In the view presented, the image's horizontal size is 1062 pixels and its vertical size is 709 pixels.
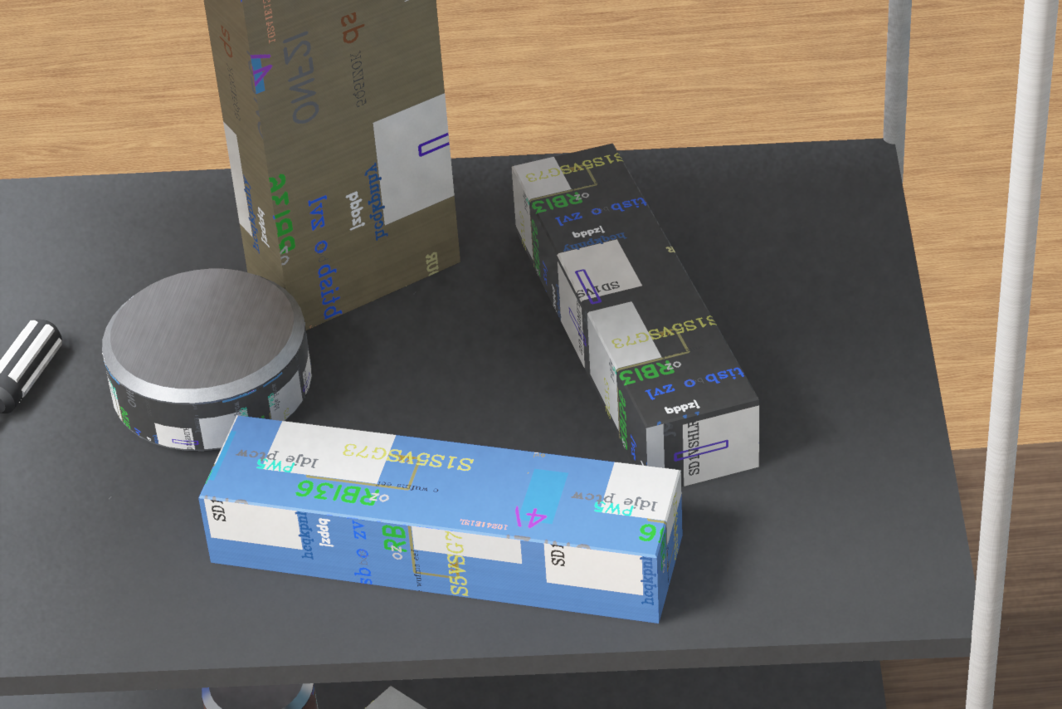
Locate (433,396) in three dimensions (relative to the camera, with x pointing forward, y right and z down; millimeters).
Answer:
(1114, -41, 18)

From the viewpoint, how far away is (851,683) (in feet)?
4.60

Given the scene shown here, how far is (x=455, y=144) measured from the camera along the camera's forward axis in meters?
3.31

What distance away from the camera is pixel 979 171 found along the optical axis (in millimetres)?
3214

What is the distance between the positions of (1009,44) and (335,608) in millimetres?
2534

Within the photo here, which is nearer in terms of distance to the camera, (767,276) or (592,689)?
(767,276)

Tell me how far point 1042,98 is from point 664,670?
64.8 cm

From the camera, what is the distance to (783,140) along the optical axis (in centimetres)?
328.2

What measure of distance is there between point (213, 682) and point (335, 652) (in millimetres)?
48

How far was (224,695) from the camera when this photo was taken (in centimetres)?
124.2

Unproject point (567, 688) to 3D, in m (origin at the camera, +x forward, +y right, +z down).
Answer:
(1.411, 0.020, 0.179)

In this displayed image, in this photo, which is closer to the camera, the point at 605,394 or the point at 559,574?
the point at 559,574

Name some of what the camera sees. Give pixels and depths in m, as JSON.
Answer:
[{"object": "can", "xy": [206, 357], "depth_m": 1.087}]

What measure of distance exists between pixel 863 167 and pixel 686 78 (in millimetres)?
2193

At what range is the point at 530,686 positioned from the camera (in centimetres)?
141.3

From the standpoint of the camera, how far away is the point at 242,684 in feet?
3.32

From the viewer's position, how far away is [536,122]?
3.34 metres

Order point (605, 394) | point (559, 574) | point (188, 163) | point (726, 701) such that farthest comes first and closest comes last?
point (188, 163)
point (726, 701)
point (605, 394)
point (559, 574)
